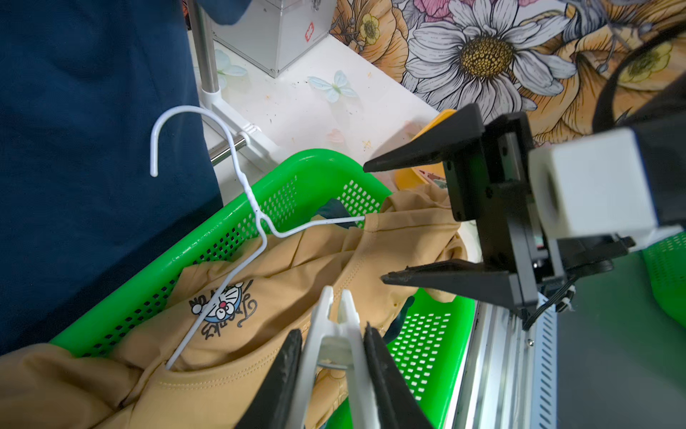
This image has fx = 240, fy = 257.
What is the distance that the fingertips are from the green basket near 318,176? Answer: 249 mm
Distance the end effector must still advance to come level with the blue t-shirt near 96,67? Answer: 103 mm
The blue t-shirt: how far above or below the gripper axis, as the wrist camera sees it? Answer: up 93 mm
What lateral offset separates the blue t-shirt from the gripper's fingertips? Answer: left 144 mm
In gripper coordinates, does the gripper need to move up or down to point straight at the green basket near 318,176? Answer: down
